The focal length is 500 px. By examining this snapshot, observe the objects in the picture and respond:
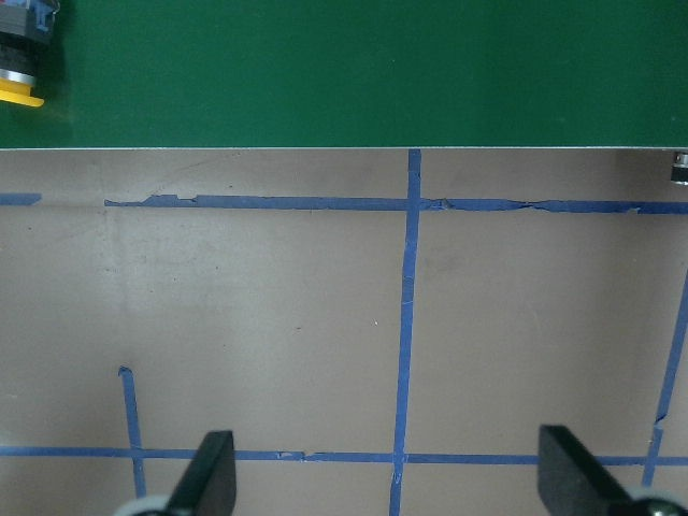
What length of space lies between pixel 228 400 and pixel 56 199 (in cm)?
22.2

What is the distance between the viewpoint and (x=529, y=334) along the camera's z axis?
16.99 inches

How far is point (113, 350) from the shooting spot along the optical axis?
43.8cm

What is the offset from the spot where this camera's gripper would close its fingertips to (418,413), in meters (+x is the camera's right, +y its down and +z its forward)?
(0.054, 0.083, 0.293)

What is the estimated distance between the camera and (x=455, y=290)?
42.2cm

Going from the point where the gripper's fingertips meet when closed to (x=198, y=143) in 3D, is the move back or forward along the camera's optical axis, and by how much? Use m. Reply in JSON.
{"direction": "forward", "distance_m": 0.160}

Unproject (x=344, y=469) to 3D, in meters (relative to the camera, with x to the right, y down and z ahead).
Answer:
(-0.002, 0.198, 0.469)

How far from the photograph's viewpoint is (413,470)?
0.47 metres

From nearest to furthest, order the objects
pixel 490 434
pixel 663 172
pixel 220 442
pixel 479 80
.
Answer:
pixel 220 442, pixel 479 80, pixel 663 172, pixel 490 434

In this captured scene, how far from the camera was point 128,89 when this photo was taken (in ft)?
1.03

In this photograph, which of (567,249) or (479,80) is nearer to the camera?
(479,80)

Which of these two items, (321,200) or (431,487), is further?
(431,487)

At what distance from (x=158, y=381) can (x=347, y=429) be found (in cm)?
17.6

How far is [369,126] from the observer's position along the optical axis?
0.32 m

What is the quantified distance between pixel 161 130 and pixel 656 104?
0.31 m

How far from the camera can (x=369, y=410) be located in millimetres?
452

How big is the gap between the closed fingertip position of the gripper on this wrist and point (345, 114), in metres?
0.21

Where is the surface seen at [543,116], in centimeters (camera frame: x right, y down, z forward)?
(12.4, -8.9, 31.5)

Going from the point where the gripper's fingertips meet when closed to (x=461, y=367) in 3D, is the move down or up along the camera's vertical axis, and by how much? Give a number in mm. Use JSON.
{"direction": "down", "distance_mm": 38}

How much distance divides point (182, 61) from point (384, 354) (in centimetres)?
27.7

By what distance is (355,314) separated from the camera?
1.404ft

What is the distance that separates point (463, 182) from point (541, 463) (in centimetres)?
28.3

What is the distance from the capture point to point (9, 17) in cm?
28.2

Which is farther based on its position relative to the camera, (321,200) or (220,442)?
(321,200)

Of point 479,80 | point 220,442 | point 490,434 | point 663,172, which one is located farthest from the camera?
point 490,434

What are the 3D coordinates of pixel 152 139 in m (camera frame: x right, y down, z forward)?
(-0.124, -0.076, 0.320)
